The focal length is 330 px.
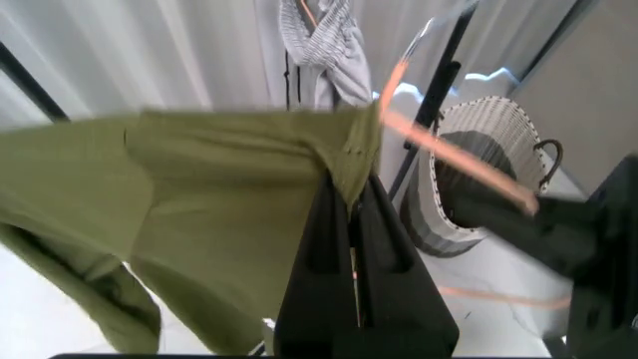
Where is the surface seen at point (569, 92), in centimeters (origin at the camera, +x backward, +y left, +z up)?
(-141.8, -111.1, 39.4)

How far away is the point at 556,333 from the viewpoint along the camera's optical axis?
3.678 ft

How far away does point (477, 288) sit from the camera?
3.923 ft

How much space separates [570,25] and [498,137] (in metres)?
0.71

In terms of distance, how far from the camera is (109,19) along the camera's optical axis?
97.6cm

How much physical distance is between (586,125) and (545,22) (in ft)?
1.89

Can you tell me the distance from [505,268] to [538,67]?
3.242 ft

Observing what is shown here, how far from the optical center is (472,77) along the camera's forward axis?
70.78 inches

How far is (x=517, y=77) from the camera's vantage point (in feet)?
6.01

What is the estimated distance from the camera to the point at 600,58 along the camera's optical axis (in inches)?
50.45

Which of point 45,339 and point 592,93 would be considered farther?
point 592,93

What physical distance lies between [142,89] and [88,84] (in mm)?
173

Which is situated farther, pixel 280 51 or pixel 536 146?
pixel 536 146

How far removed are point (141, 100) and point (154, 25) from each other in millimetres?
351

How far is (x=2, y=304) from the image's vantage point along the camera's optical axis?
1096 millimetres

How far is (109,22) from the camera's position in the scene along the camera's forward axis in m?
0.98

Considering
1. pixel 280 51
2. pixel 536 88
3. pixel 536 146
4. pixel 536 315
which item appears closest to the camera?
pixel 280 51

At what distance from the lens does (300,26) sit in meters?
0.46

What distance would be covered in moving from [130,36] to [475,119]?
3.936 feet

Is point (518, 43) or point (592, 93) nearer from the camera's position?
point (592, 93)

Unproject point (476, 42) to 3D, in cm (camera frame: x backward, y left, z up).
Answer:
(-151.2, -74.2, 65.3)

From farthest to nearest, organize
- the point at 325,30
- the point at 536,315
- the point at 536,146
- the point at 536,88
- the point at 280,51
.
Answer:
the point at 536,88 → the point at 536,315 → the point at 536,146 → the point at 280,51 → the point at 325,30

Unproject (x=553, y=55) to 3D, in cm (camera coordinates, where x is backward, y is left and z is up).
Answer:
(-145.6, -107.0, 57.2)
